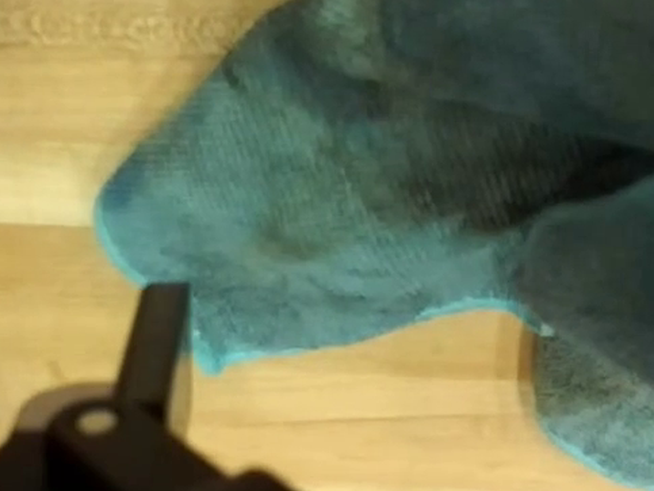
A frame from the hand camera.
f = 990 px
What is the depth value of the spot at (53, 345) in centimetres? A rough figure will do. 29
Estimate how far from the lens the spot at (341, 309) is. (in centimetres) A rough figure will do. 25
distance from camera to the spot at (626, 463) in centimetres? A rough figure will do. 29
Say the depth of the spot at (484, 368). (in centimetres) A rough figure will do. 29
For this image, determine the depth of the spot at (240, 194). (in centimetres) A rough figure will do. 22
